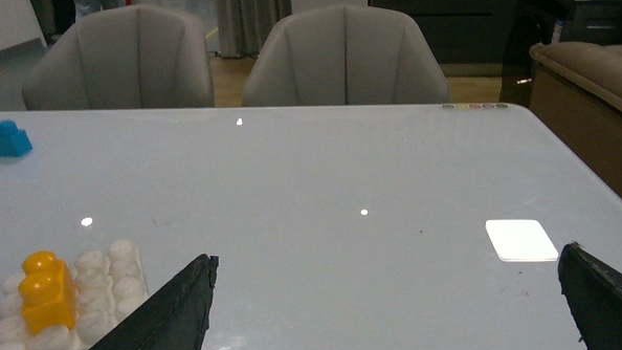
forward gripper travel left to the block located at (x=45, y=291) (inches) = 7
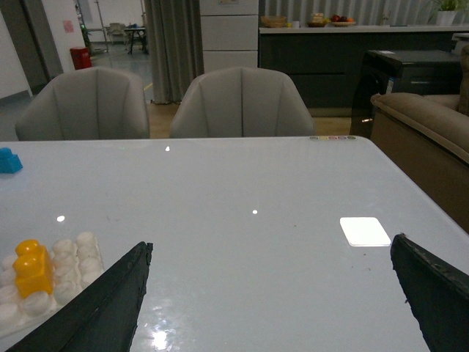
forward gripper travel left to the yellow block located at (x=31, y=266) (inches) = 7
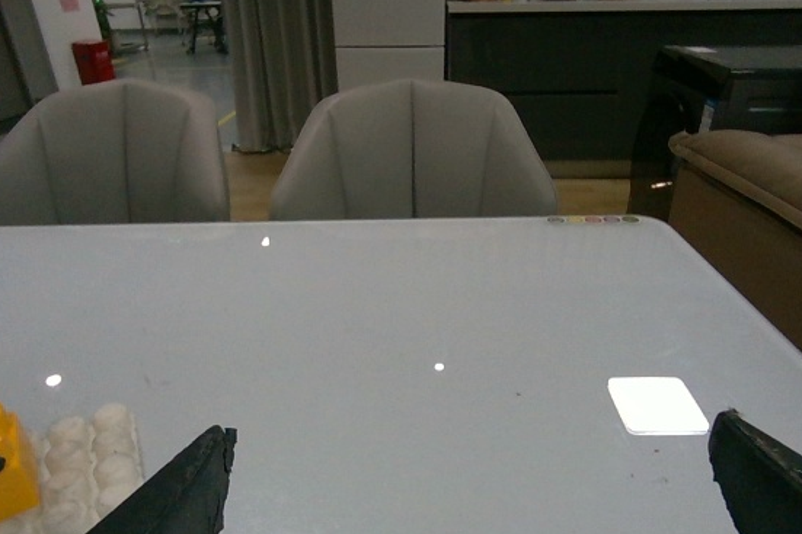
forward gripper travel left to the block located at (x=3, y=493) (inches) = 7
